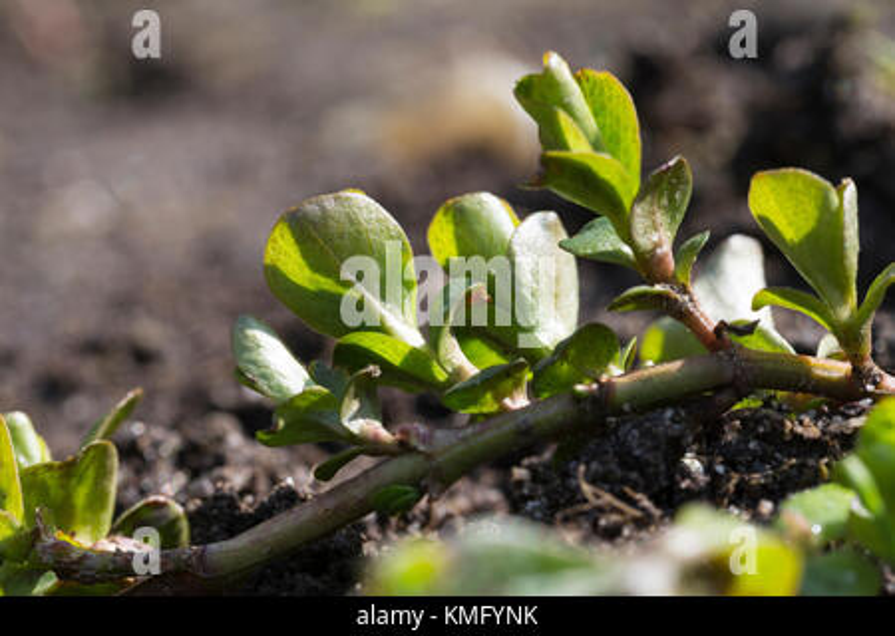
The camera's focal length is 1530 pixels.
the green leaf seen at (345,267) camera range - 16.4 cm.
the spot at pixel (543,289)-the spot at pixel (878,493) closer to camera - The spot at pixel (878,493).
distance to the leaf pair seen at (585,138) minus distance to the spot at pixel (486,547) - 3.2 cm.
